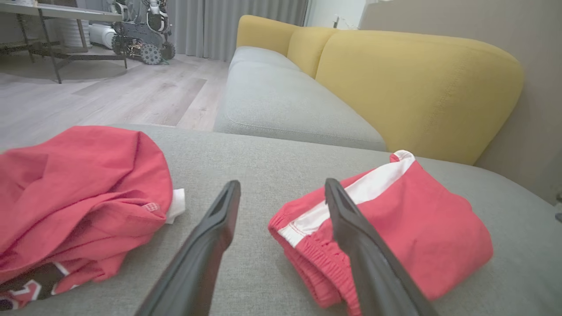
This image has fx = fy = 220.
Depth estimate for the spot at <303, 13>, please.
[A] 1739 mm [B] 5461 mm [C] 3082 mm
[C]
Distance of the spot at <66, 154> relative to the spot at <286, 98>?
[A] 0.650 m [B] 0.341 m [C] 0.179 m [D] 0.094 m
[A]
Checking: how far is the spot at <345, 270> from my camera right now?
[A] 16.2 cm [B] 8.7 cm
[A]
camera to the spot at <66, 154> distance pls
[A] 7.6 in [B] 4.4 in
[A]
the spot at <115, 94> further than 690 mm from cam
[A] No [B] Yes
[B]
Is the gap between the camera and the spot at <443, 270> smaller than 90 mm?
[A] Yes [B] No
[B]
